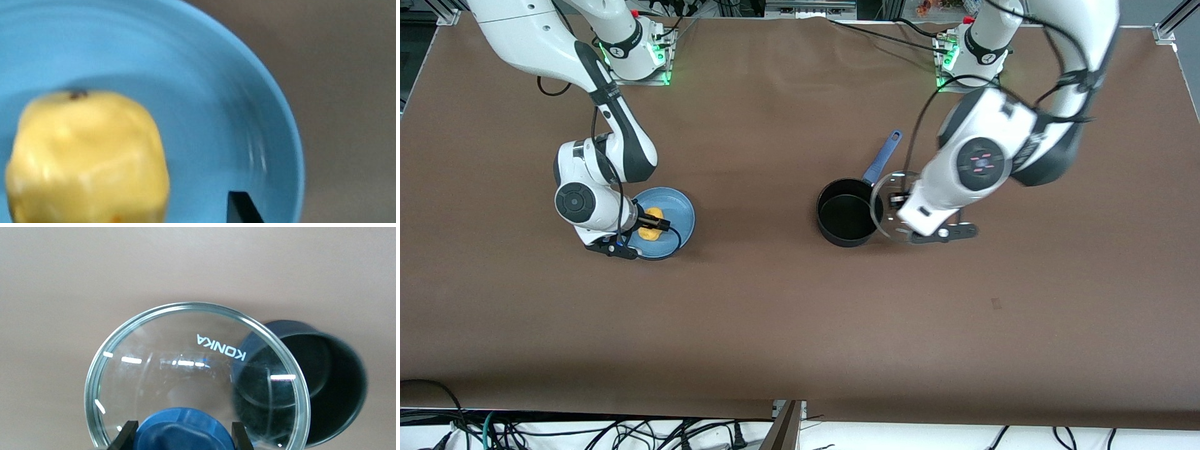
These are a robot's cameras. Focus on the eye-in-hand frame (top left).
the potato located at x=87, y=193 less than 0.9 inches from the end effector fingertips
True or false? -> false
